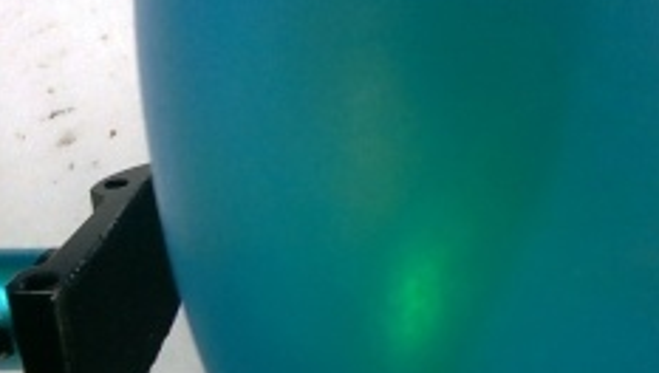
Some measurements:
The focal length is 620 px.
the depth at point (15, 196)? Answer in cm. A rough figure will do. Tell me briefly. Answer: About 20 cm.
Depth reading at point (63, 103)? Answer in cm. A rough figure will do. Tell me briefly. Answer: 21 cm from the camera.
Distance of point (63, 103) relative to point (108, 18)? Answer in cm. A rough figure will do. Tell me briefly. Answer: About 3 cm apart.
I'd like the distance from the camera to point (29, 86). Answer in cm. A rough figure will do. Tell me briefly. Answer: 21 cm or so.
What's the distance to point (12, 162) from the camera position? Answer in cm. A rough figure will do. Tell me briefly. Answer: Roughly 20 cm.
